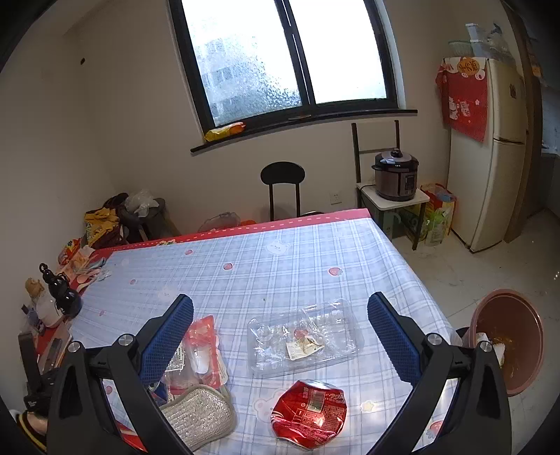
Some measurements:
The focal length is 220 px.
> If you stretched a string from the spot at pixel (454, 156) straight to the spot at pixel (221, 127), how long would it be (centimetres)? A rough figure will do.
I'd say 166 centimetres.
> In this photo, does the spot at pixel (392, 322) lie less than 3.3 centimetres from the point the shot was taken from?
No.
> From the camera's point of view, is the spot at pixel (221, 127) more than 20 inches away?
Yes.
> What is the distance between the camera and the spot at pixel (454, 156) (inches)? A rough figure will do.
Approximately 44 inches.
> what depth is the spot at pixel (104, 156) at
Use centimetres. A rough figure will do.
Its depth is about 114 centimetres.
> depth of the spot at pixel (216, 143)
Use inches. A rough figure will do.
It's roughly 47 inches from the lens.
